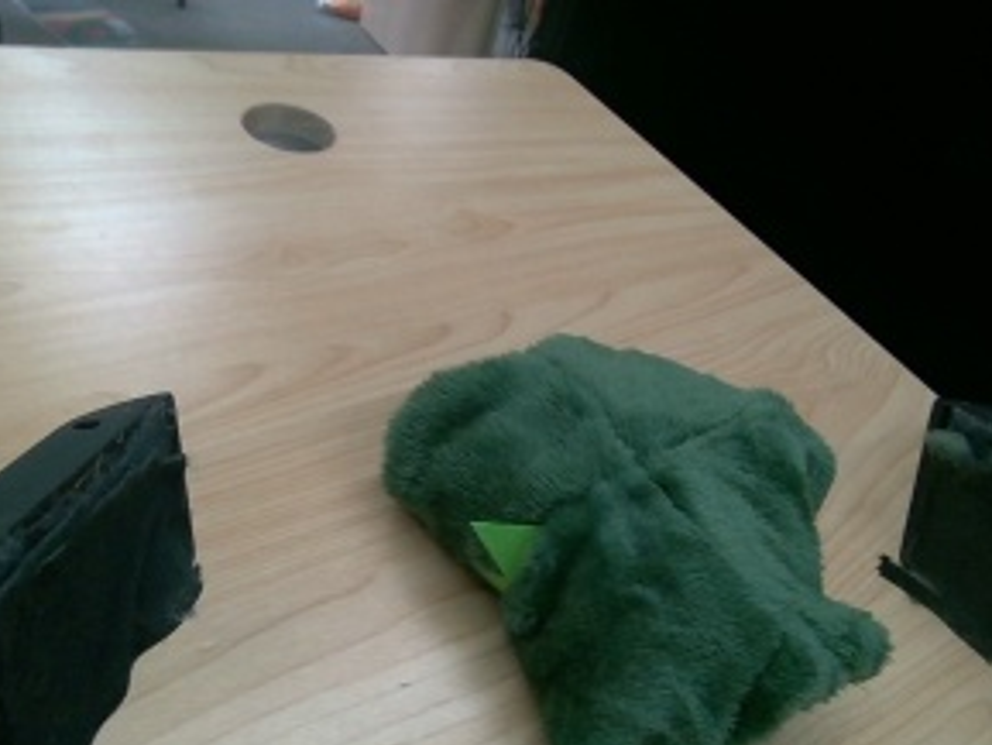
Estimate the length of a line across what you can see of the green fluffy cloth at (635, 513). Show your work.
Real size ≈ 13.0 cm
Edge pixels: (531, 347), (770, 728)
Size in the image = sqrt((770 - 531)^2 + (728 - 347)^2) = 450 px
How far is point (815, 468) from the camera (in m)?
0.251
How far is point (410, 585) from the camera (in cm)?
23.3
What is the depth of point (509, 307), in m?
0.345
